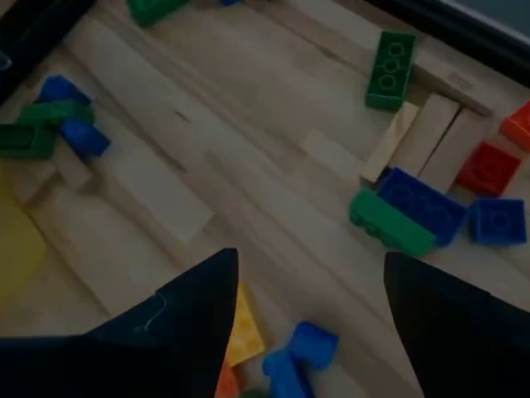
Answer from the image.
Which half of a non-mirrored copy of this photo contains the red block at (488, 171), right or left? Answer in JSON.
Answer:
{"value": "right"}
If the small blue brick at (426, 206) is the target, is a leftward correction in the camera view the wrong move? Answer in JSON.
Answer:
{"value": "yes"}
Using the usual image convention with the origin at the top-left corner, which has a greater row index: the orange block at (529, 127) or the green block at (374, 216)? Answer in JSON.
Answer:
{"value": "the green block"}
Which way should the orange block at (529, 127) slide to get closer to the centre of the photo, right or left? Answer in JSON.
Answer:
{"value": "left"}
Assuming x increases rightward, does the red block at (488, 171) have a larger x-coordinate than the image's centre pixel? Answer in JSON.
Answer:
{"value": "yes"}
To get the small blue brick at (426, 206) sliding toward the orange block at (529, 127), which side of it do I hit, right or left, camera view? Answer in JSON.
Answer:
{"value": "left"}
